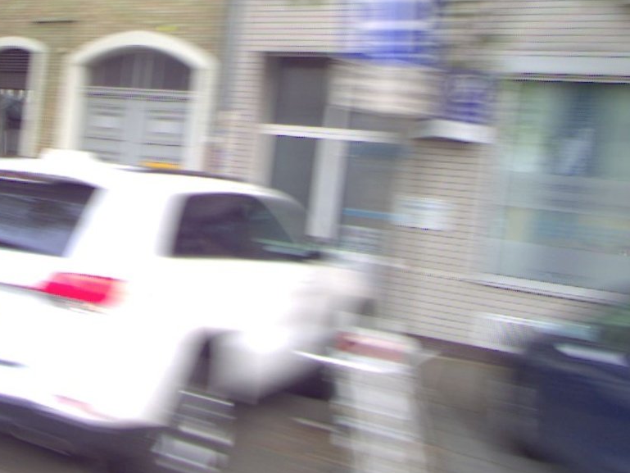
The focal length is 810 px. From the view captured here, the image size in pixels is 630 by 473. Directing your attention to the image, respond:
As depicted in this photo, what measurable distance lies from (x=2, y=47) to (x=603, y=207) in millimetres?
9217

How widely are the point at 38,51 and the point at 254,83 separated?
12.8ft

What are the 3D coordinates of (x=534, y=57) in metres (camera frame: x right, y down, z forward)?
(2.44, -1.98, 9.91)

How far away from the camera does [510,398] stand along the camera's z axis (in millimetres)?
6507

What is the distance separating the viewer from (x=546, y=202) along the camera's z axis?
9.90 meters

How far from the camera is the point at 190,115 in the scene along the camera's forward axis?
11608 mm

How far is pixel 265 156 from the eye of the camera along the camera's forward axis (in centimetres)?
1153

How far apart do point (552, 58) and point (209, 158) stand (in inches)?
172

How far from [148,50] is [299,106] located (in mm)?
2561

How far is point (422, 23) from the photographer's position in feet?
14.2

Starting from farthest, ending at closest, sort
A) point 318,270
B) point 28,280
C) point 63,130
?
point 63,130 > point 318,270 > point 28,280

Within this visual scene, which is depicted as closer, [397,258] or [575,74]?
[397,258]

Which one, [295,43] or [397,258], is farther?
[295,43]

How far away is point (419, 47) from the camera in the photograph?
14.1 ft

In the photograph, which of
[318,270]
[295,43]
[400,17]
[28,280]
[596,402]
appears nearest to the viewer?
[28,280]

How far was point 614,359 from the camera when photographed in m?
5.07

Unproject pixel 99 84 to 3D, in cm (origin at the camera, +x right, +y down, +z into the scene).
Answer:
(-349, -239, 1272)

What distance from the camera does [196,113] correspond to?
11.4m

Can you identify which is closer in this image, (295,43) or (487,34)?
(487,34)

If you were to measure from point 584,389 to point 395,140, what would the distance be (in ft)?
5.97

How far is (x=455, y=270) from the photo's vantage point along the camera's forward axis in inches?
400

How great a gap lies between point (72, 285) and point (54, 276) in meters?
0.11

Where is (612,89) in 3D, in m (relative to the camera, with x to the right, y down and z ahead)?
(3.21, -1.58, 9.80)
